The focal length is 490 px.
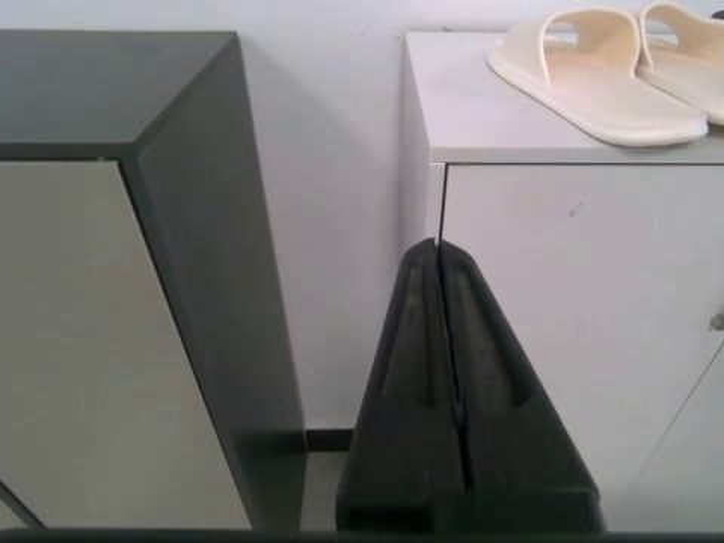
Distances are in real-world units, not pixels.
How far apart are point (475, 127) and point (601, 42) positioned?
141 mm

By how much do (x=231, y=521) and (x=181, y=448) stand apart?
15.2 cm

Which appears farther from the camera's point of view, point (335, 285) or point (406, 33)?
point (335, 285)

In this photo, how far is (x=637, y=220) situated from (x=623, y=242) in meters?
0.017

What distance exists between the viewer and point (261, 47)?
1.668 ft

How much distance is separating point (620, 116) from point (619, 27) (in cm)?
10.7

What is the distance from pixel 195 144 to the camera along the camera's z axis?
1.235 ft

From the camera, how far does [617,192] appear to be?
0.292 meters

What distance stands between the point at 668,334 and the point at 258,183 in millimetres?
430

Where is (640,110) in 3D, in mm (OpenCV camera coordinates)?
(163, -94, 281)

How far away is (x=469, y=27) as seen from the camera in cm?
49.5

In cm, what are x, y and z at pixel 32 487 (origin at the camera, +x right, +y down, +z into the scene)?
(-33.7, 22.3, 52.7)

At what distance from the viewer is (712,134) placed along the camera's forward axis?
28.6cm

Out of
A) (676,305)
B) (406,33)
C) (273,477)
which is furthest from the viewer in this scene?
(273,477)

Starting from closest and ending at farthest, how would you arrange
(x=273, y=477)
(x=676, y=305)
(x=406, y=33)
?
(x=676, y=305), (x=406, y=33), (x=273, y=477)

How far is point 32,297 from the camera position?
0.356m

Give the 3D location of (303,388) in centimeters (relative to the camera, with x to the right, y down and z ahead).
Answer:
(-9.7, 19.8, 84.3)

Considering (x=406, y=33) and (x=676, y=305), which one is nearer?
(x=676, y=305)

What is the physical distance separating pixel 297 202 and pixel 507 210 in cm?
36.5

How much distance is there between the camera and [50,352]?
0.390 meters

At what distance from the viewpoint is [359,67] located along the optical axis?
51.9 cm

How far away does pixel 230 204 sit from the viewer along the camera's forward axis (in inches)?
18.15

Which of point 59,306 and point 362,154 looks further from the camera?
point 362,154
